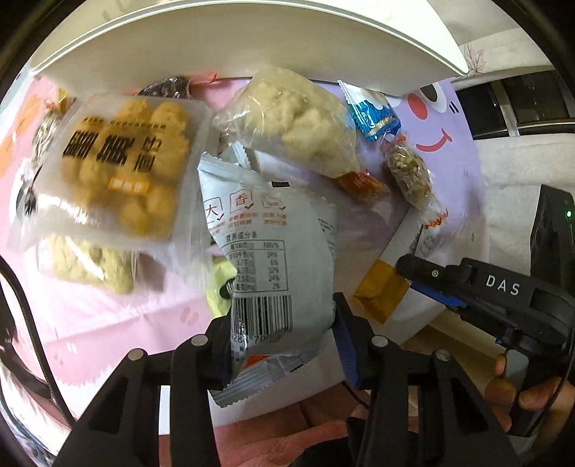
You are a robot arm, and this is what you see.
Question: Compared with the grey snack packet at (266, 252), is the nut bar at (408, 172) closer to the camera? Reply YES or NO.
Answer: NO

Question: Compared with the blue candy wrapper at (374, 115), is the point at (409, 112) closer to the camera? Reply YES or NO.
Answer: NO

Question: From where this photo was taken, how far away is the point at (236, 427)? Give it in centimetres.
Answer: 17.0 centimetres

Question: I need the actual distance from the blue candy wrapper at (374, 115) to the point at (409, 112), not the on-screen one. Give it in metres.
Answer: 0.068 metres

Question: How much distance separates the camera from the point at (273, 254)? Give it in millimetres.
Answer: 85 millimetres

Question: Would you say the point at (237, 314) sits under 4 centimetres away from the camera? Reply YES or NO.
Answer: NO

